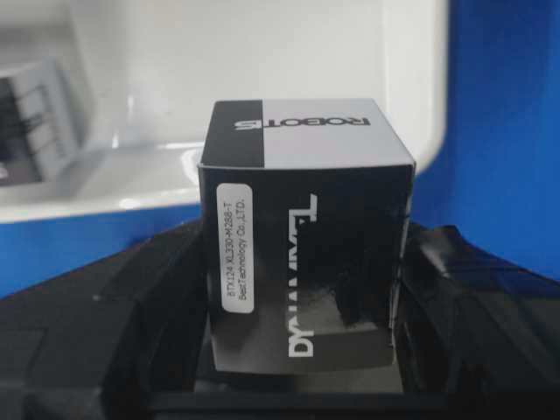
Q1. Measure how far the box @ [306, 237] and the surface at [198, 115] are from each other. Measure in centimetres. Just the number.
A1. 23

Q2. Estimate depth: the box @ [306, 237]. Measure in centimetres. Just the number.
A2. 12

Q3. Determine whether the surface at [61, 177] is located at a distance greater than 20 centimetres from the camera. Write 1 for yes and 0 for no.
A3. 1

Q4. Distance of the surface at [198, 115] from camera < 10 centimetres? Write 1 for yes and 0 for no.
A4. 0

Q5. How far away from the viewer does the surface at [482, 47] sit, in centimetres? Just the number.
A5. 33

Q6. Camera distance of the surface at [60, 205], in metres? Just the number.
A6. 0.33

